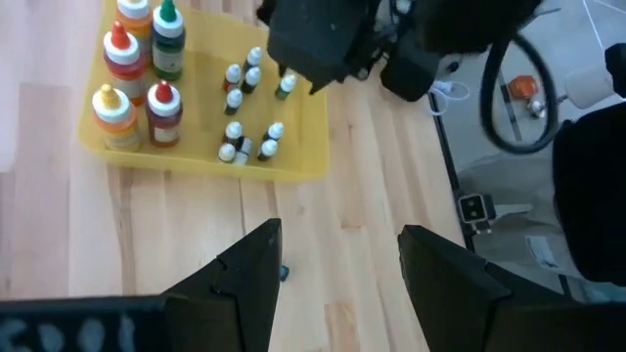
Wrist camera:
Input: can u tell if the small food coloring bottle near 168,30 is left or right of gripper
Reply in plain English.
Output: Left, judging by the image.
Input: Where's the dark food coloring bottle near 236,97 relative to the claw, left or right? Reply in plain English.
Output: It's left for the dark food coloring bottle near 236,97.
Input: Should the TCP slide left or right to align with the yellow tray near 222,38? Reply in plain English.
Output: Left, that's it.
Input: How far does the hand need to go straight ahead to be even with the small food coloring bottle near 168,30? Reply in plain English.
Output: Close to 9.8in.
